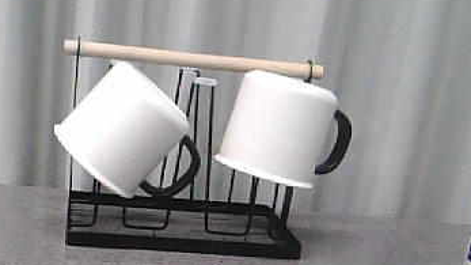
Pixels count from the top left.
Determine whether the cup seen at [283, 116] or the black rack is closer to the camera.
The cup.
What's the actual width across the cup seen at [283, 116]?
8.7 centimeters.
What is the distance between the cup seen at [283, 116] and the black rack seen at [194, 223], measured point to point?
18.5 centimeters.
